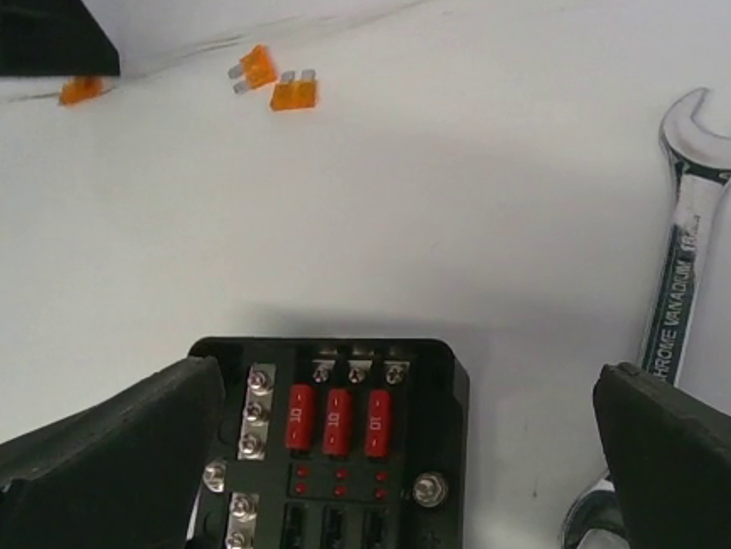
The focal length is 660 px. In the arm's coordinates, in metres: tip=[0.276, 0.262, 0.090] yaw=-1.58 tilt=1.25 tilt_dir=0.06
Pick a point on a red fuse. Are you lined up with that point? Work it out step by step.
Red fuse: at (379, 418)
Where the gripper would land if lowered vertically: (445, 420)
Error right in the image ≈ -0.017 m
Error up in the image ≈ 0.000 m
Image right, in the arm's axes = (cos(yaw), sin(yaw)) = (cos(-1.58), sin(-1.58)) = (-0.009, -1.000)
Image up, in the arm's axes = (-sin(yaw), cos(yaw)) = (1.000, -0.009)
Move = error right × image right + error up × image up = -0.017 × (-0.009, -1.000) + 0.000 × (1.000, -0.009) = (0.000, 0.017) m
Goal = tip + move = (0.276, 0.262) + (0.000, 0.017) = (0.276, 0.279) m
Distance to move = √(0.000² + 0.017²) = 0.017 m
Lined up (within 0.02 m)? 0.017 < 0.02, so yes
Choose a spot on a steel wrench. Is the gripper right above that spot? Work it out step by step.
Steel wrench: at (709, 160)
Where the gripper would land if lowered vertically: (445, 420)
Error right in the image ≈ 0.091 m
Error up in the image ≈ 0.087 m
Image right, in the arm's axes = (cos(yaw), sin(yaw)) = (cos(-1.58), sin(-1.58)) = (-0.009, -1.000)
Image up, in the arm's axes = (-sin(yaw), cos(yaw)) = (1.000, -0.009)
Move = error right × image right + error up × image up = 0.091 × (-0.009, -1.000) + 0.087 × (1.000, -0.009) = (0.086, -0.092) m
Goal = tip + move = (0.276, 0.262) + (0.086, -0.092) = (0.362, 0.170) m
Distance to move = √(0.086² + (-0.092)²) = 0.126 m
Lined up (within 0.02 m)? 0.126 ≥ 0.02, so no
